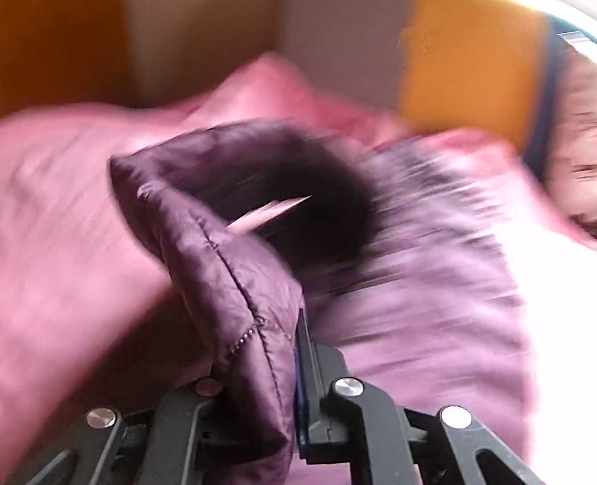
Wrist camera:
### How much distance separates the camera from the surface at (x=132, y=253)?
320 millimeters.

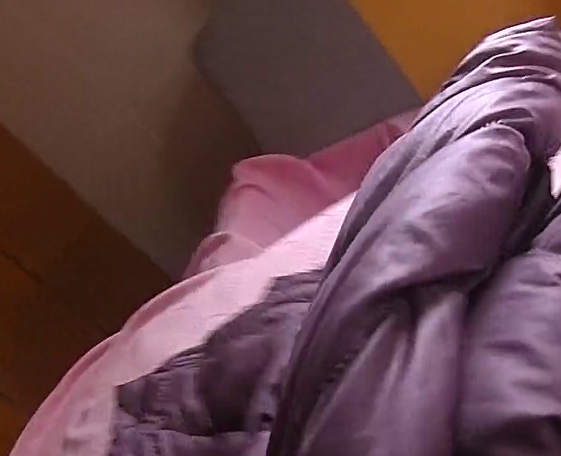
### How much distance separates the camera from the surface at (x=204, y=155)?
1655 millimeters.

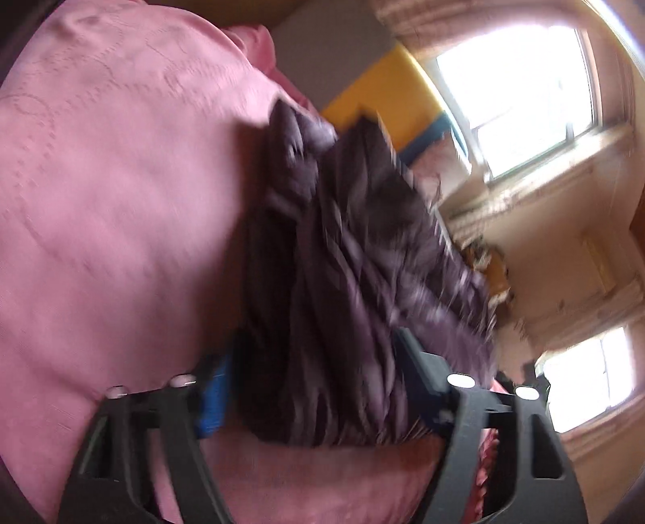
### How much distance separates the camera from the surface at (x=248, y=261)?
153 millimeters.

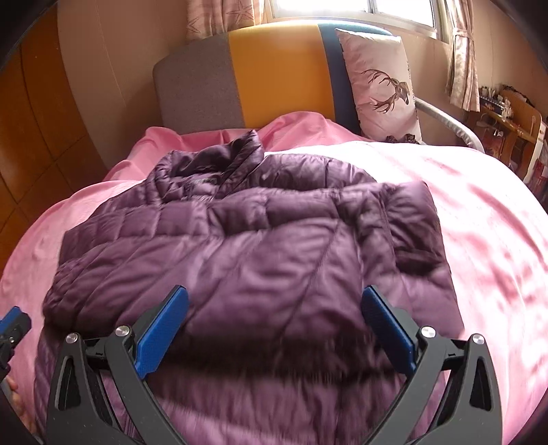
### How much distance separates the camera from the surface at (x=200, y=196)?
243 millimeters.

